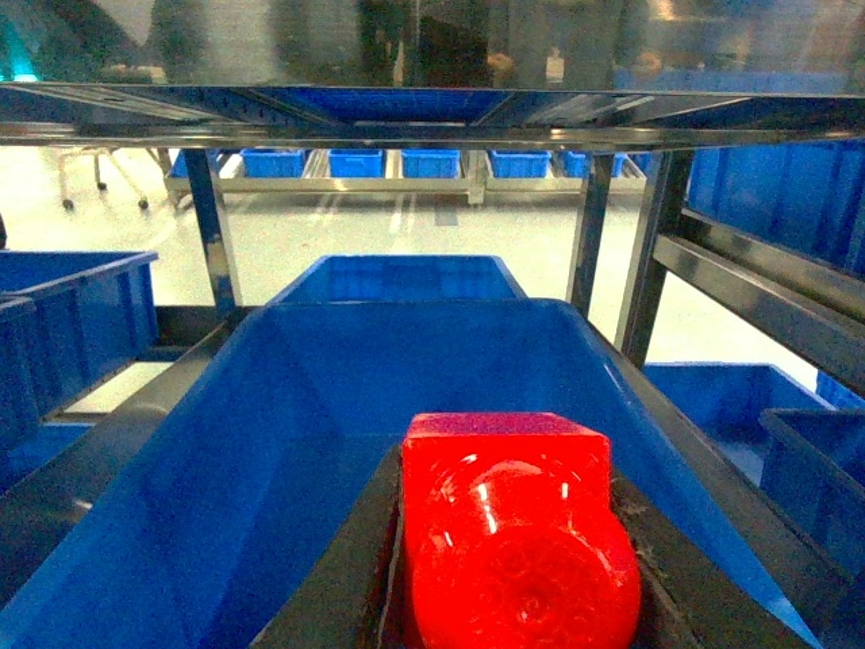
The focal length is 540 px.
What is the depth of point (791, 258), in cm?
64.1
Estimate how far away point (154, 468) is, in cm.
32.3
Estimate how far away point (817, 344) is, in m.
0.55
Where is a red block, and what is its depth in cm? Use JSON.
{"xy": [511, 536], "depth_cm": 6.4}
